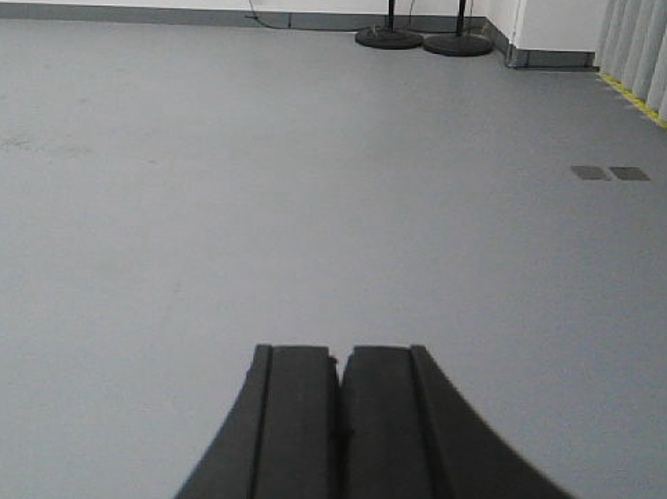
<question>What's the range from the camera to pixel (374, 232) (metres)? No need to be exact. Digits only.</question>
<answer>1.94</answer>
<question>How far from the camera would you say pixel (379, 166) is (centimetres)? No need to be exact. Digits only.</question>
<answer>234</answer>
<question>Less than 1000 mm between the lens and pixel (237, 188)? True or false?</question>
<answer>False.</answer>
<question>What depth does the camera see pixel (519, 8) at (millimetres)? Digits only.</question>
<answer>3245</answer>
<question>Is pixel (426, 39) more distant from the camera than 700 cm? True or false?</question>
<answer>False.</answer>
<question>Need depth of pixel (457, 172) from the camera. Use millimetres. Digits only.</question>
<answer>2309</answer>
